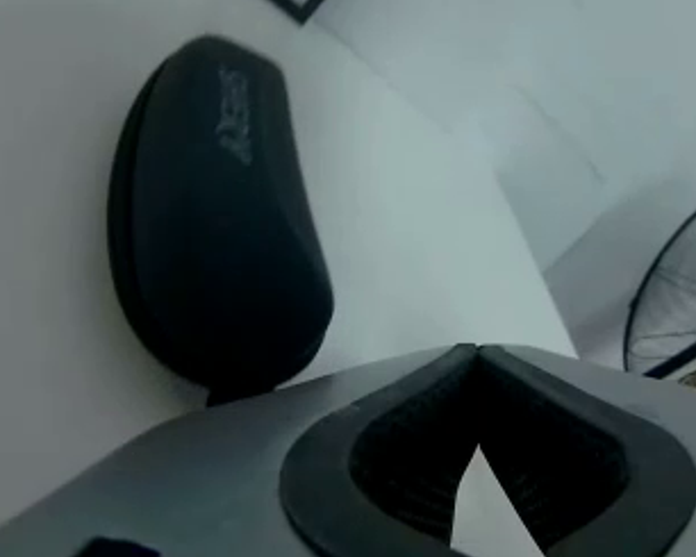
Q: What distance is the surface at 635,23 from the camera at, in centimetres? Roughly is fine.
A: I'd say 29 centimetres.
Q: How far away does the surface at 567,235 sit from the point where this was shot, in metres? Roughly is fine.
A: That's 0.63 metres.
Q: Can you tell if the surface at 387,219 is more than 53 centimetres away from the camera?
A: No.
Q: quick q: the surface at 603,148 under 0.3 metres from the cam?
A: No.
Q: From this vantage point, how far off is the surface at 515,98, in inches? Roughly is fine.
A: About 17 inches.
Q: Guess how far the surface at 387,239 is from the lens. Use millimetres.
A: Around 245 millimetres.
